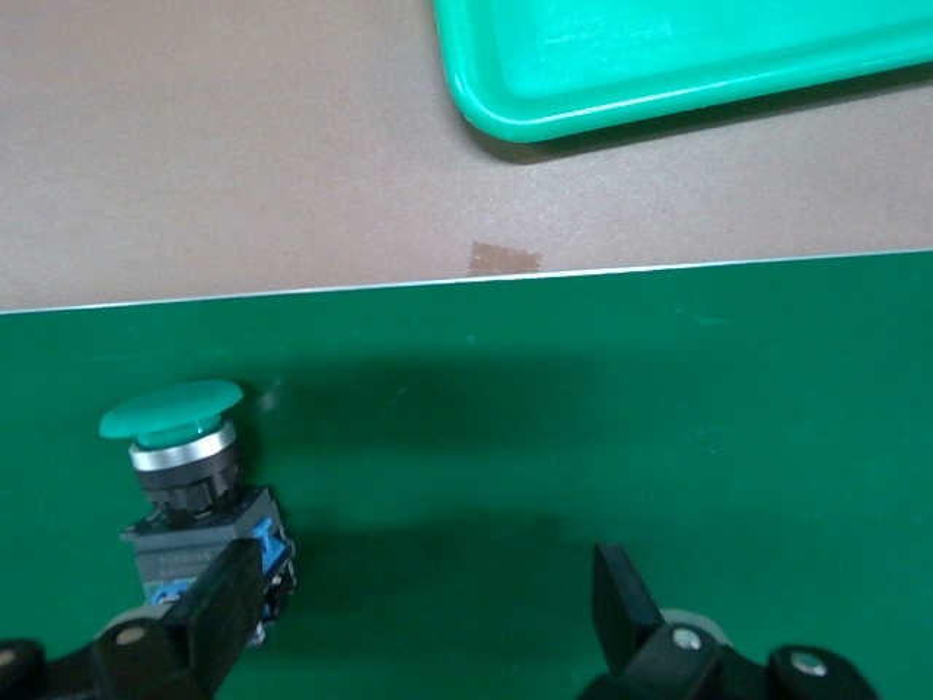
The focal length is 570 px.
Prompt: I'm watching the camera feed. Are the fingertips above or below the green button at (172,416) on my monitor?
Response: The fingertips appear below the green button at (172,416) in the camera image.

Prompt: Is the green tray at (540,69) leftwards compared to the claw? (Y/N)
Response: N.

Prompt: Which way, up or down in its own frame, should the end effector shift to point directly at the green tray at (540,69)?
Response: Move the gripper up.

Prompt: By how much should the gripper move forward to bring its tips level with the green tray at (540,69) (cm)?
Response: 8.5 cm forward.

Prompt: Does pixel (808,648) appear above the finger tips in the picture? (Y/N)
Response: N.

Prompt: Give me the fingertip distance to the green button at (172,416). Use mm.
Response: The green button at (172,416) is 87 mm away.

